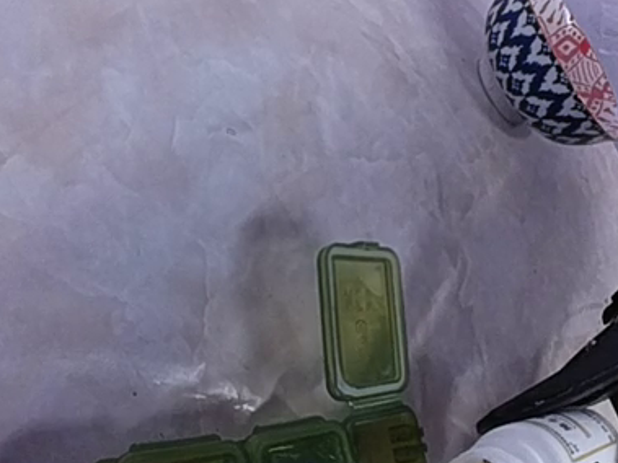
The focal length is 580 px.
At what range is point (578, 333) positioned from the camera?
0.296m

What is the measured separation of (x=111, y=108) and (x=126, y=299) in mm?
52

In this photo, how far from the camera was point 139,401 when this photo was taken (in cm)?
12.4

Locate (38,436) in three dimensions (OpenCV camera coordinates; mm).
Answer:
(-56, 42, 106)

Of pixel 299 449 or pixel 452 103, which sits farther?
pixel 452 103

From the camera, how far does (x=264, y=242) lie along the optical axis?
167 millimetres

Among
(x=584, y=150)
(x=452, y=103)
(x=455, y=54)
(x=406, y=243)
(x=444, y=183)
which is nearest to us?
(x=406, y=243)

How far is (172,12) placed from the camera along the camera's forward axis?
6.85 inches

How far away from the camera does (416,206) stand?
22.7 cm

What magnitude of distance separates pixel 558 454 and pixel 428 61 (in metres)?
0.213

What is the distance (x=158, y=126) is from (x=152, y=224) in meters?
0.030

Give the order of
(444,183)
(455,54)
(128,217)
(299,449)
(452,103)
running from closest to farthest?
(299,449), (128,217), (444,183), (452,103), (455,54)

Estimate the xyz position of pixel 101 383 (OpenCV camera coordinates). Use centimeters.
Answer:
(-4.6, 3.4, 12.0)

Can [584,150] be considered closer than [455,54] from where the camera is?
No

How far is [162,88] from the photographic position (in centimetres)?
16.1

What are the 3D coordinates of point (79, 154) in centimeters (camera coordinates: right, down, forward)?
(-5.8, -1.9, 13.6)

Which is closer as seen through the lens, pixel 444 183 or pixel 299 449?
pixel 299 449

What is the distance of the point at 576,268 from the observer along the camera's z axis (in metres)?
0.326

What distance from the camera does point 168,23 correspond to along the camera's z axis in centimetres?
17.2

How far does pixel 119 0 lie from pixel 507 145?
23.2 cm

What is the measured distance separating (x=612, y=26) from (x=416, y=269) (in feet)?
1.606

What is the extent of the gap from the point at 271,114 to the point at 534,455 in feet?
0.430

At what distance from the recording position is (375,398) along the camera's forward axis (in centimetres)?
14.5
